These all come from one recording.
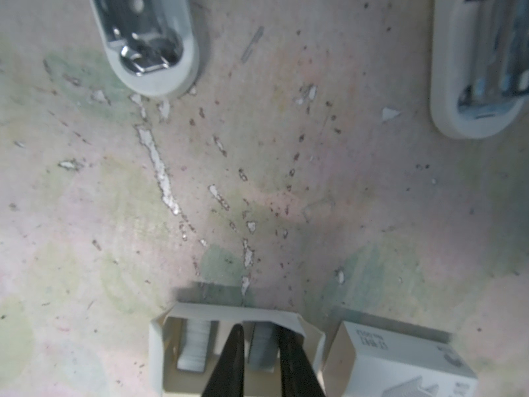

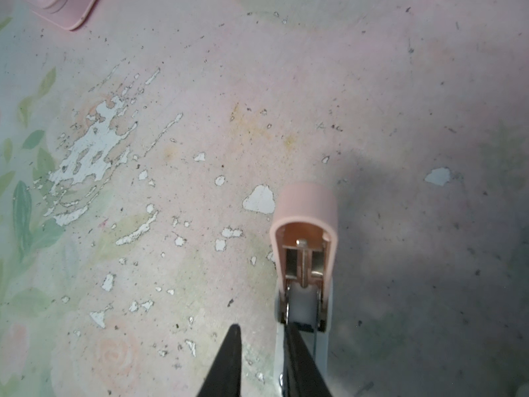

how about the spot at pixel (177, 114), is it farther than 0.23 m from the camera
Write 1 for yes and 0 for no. 0
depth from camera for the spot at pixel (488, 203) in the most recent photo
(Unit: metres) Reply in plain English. Roughly 0.117 m.
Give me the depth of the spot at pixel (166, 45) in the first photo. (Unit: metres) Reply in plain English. Around 0.069 m.
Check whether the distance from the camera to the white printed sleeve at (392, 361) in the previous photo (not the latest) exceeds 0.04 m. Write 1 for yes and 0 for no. 1
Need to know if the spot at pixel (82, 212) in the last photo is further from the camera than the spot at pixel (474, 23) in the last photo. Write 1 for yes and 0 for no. 1
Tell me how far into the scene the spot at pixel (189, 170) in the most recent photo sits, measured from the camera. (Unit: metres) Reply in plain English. Estimated at 0.160 m.
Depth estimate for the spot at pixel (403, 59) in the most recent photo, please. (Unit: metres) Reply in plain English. 0.140 m.
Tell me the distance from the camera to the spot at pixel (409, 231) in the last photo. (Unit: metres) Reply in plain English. The camera is 0.123 m from the spot at pixel (409, 231) in the last photo.
